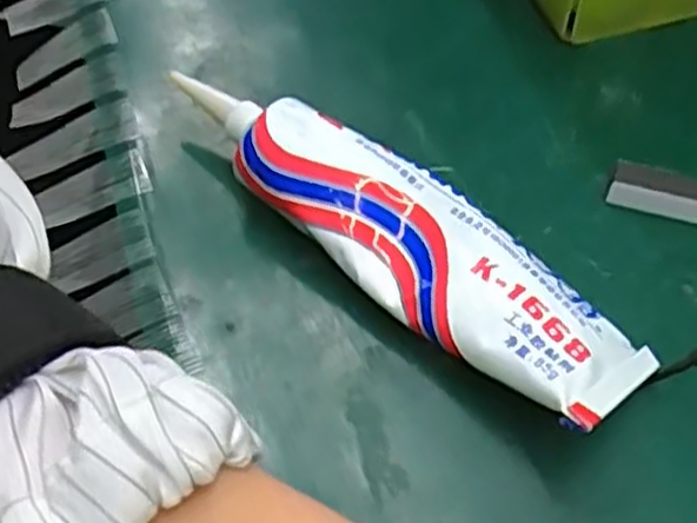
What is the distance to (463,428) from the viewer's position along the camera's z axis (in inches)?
9.41

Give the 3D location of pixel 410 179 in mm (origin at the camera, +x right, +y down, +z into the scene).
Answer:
(19, -25, 261)

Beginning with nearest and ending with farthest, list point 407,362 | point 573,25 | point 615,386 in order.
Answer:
1. point 615,386
2. point 407,362
3. point 573,25

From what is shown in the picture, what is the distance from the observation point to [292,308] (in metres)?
0.266

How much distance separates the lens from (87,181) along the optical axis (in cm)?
29.4

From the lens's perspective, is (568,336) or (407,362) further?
(407,362)

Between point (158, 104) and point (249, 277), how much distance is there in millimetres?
83

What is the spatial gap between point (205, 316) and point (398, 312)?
5.8 centimetres

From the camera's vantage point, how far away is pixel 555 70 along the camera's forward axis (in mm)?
324

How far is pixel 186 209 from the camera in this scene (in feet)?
0.951

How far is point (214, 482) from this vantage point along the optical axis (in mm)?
133

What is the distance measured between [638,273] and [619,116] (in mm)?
67

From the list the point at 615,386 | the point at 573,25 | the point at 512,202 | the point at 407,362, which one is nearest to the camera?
the point at 615,386

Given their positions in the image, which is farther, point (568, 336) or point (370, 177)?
point (370, 177)

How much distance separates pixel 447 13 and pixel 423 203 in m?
0.115

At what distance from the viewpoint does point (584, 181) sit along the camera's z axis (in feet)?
0.961

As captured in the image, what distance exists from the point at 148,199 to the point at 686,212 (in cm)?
17.6

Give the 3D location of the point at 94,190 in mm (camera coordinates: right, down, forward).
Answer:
(-85, -24, 292)

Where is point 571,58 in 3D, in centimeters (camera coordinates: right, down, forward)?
(8.4, -7.7, 32.7)

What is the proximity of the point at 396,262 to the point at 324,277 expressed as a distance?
3.2 cm

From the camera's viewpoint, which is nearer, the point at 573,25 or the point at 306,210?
the point at 306,210

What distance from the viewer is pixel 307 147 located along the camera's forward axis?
10.39 inches

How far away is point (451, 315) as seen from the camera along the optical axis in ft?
0.778
